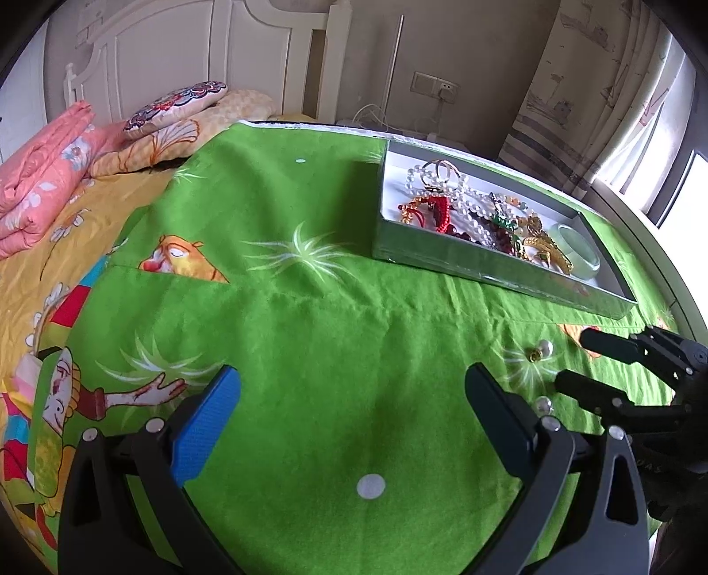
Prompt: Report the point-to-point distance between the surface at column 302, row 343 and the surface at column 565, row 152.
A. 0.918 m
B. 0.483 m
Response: A

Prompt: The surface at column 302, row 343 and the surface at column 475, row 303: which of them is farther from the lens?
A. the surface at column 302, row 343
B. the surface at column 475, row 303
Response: B

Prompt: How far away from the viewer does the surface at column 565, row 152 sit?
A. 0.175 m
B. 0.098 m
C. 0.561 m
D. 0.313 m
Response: C

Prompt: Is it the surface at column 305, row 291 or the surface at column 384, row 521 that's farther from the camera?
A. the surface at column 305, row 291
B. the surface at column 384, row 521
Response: A

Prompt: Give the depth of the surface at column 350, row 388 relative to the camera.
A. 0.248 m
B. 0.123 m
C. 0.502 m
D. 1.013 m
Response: B

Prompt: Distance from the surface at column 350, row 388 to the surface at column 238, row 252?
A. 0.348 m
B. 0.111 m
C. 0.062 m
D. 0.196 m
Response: B

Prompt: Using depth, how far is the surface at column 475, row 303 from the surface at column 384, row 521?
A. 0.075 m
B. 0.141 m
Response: B

